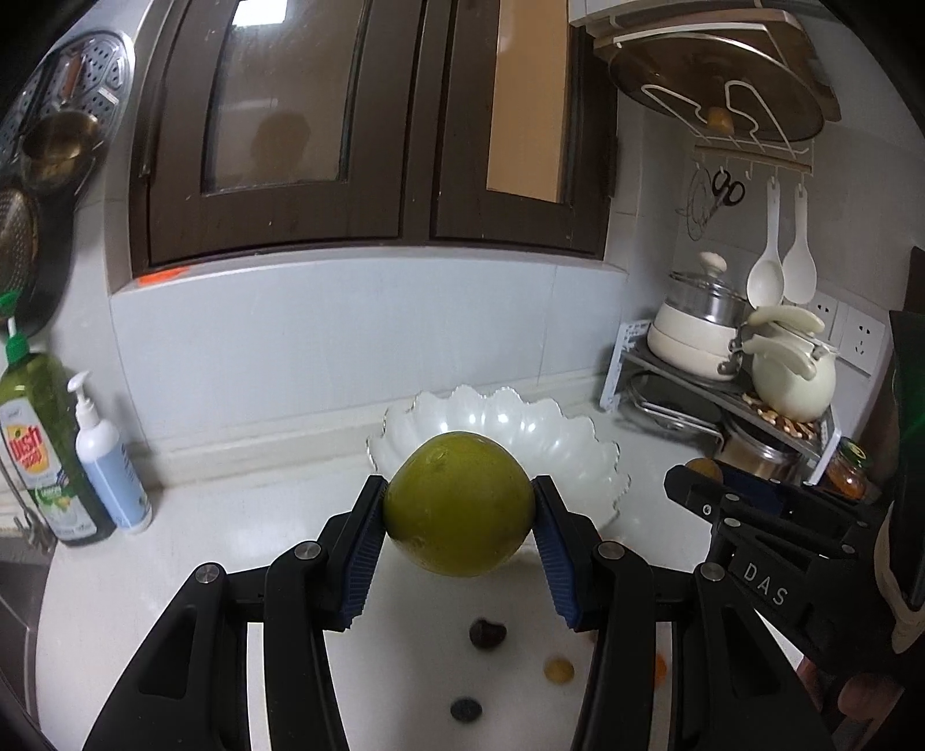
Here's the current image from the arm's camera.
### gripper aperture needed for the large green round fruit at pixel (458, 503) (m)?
About 0.042 m, judging by the image.

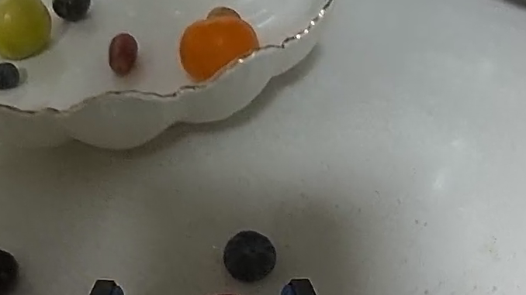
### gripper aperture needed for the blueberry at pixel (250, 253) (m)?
About 0.022 m, judging by the image.

